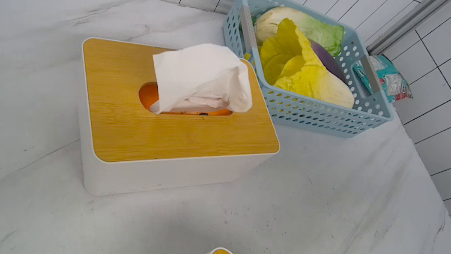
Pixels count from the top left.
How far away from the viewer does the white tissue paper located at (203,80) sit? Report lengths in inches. Maybe 10.3 in.
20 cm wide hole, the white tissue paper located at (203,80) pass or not Yes
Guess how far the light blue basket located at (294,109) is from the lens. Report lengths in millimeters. Somewhere near 451 mm.
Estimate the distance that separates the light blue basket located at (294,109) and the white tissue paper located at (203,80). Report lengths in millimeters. About 242 mm, straight-line.
